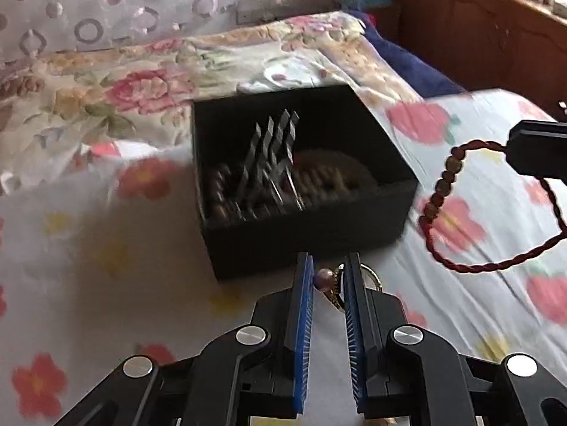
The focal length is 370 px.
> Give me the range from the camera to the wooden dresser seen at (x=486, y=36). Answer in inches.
54.8
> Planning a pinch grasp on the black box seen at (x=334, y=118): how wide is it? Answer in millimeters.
137
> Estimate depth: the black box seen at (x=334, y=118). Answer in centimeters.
29.9
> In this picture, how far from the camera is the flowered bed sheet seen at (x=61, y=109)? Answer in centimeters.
78.3
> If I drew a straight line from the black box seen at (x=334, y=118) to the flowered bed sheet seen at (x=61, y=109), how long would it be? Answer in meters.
0.873
